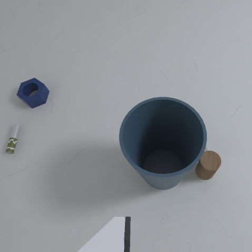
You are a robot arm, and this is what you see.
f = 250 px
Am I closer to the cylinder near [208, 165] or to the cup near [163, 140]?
The cylinder is nearer.

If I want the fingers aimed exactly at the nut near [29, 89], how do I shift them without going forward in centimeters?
The offset is 19.4 centimeters left and 2.4 centimeters up.

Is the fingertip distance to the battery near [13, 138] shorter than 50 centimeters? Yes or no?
yes

